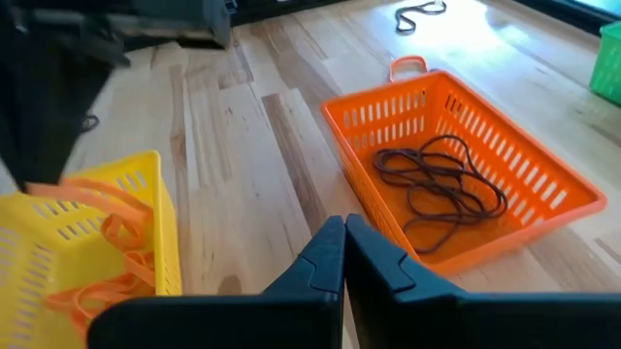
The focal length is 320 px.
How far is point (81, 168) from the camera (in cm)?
30.9
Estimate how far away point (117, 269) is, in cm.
22.4
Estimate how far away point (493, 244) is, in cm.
15.4
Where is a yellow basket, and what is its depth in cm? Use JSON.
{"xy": [59, 257], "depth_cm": 23.4}
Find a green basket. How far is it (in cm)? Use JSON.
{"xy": [606, 73], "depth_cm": 29.1}
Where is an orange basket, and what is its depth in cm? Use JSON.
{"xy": [391, 116], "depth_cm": 26.7}
